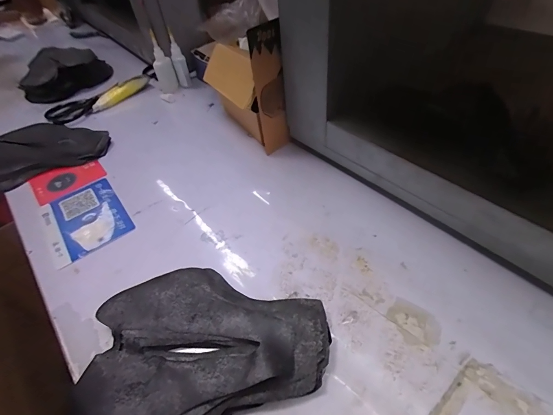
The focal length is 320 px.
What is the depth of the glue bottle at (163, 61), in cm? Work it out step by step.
Edges: (152, 30), (171, 93)
Actual size ≈ 15.6 cm
Apparent size = sqrt((171 - 152)^2 + (93 - 30)^2) = 66 px
Depth = focal length * actual size / apparent size = 320 * 15.6 / 66 = 75.6 cm
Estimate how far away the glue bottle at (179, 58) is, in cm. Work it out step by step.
Edges: (169, 29), (186, 87)
Actual size ≈ 15.0 cm
Apparent size = sqrt((186 - 169)^2 + (87 - 29)^2) = 60 px
Depth = focal length * actual size / apparent size = 320 * 15.0 / 60 = 80.0 cm
